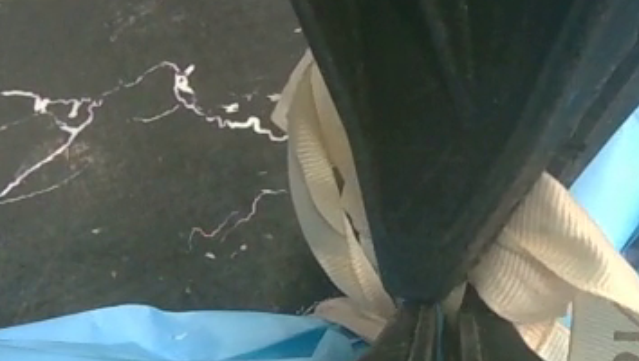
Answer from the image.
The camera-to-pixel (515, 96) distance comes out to 4 inches.
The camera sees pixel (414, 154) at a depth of 5 inches.
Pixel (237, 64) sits 10 inches from the camera.
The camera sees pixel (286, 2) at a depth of 11 inches.
